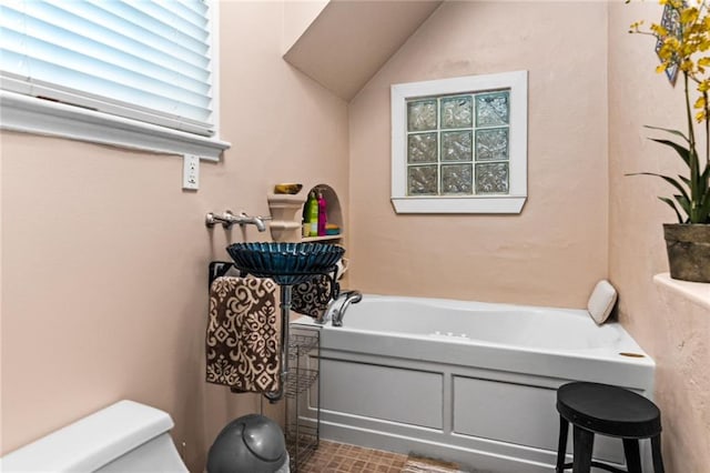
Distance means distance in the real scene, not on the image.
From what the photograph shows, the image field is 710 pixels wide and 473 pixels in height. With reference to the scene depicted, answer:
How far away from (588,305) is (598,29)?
1.69 meters

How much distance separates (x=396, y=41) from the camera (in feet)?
9.50

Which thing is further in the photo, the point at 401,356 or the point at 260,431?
the point at 401,356

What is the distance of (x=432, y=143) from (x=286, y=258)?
181 centimetres

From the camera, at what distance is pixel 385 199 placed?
3.08 metres

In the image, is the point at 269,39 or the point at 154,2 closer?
the point at 154,2

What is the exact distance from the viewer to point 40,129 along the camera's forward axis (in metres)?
1.10

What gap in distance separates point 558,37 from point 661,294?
187 cm

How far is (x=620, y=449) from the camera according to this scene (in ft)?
5.82

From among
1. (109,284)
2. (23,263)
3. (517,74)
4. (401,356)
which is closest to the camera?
(23,263)

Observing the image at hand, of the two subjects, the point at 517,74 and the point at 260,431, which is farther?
the point at 517,74

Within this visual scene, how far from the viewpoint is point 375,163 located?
3105 mm

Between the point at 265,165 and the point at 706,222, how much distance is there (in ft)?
5.76

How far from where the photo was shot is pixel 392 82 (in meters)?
3.02

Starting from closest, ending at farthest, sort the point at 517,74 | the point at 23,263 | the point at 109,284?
the point at 23,263, the point at 109,284, the point at 517,74

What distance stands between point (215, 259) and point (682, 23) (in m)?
1.71

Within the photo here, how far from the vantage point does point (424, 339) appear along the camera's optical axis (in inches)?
81.1

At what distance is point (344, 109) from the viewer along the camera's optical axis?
10.1ft

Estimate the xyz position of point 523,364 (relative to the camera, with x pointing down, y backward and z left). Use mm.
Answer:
(582, -1901, -763)

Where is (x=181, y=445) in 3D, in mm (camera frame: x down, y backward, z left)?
(795, -1591, 660)

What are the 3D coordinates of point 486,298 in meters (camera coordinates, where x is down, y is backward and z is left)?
(0.42, -2.86, -0.90)

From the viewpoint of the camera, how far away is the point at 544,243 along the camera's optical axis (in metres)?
2.71

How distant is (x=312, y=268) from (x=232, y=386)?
496 mm
